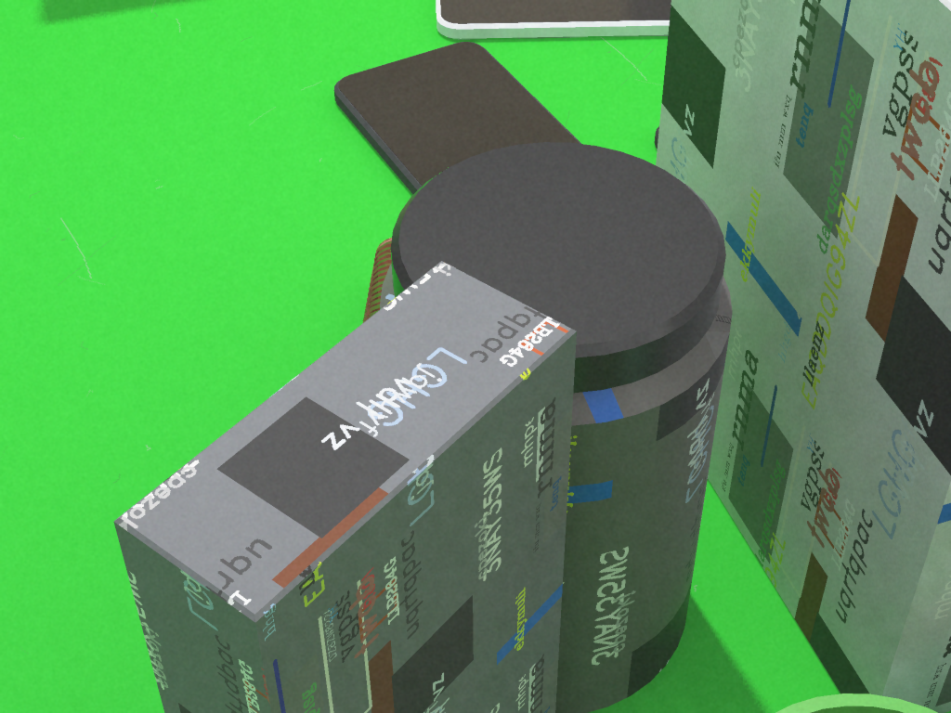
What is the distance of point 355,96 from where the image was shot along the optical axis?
0.64 m

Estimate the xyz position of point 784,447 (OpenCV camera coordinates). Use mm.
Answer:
(89, 26, 433)

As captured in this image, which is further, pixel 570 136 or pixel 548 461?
pixel 570 136

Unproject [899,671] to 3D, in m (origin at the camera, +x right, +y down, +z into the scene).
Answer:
(0.114, 0.085, 0.404)

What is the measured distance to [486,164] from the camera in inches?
14.95

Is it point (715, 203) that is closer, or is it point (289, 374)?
point (715, 203)

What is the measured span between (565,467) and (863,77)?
0.370 ft

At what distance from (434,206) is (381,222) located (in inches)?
9.03

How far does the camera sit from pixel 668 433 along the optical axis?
0.36 metres

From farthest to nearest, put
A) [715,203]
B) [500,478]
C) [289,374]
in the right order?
[289,374] → [715,203] → [500,478]

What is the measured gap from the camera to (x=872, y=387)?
1.228 ft

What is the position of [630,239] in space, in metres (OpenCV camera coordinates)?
(0.037, -0.028, 0.358)

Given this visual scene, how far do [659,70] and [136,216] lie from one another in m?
0.24

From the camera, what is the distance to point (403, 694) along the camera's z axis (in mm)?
313

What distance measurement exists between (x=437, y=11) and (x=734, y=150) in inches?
12.14

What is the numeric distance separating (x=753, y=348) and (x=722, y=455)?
0.05 metres

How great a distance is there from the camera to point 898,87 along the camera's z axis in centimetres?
33.1

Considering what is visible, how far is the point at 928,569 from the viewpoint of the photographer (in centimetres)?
37.3

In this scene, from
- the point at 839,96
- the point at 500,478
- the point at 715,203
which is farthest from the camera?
the point at 715,203

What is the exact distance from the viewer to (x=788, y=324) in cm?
41.1

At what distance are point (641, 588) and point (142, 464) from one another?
19.0 centimetres

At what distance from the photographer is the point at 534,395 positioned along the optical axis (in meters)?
0.30

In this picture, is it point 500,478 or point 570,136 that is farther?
point 570,136
